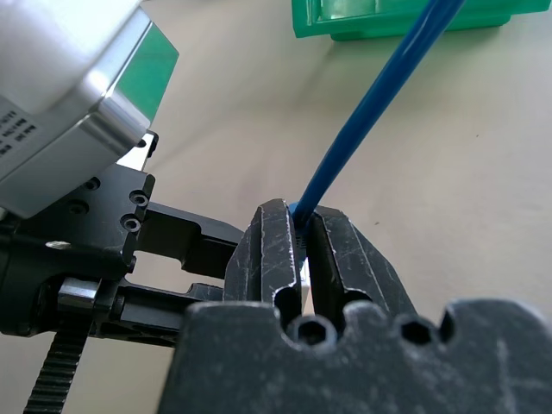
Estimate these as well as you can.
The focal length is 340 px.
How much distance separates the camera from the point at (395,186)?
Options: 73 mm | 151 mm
151 mm
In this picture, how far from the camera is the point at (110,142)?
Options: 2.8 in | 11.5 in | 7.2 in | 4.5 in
2.8 in
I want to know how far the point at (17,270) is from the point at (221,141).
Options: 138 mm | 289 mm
138 mm
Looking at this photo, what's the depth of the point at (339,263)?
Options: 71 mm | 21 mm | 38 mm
71 mm
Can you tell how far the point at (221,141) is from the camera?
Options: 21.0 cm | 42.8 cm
21.0 cm
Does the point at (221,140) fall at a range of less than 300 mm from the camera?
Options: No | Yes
Yes
